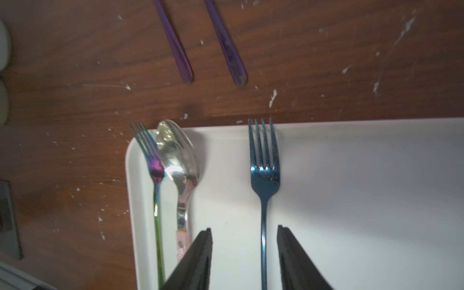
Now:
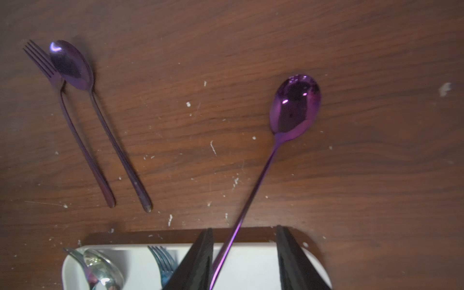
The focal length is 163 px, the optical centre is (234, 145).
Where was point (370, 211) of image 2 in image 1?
out of view
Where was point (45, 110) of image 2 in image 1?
out of view
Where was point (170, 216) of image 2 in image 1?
[274, 92]
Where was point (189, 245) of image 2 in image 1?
[307, 126]
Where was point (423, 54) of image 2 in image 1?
out of view
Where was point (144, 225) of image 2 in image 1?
[231, 107]
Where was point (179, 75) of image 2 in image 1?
out of view
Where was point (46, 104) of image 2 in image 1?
out of view
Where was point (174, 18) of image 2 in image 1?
out of view
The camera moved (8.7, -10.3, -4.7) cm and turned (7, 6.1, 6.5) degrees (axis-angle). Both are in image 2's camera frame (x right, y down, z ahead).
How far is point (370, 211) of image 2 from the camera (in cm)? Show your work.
Same point in image 1: out of view, so can't triangulate
Estimated depth ~ 14.2 cm
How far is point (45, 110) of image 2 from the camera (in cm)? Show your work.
Same point in image 1: out of view, so can't triangulate
Estimated depth ~ 22.4 cm
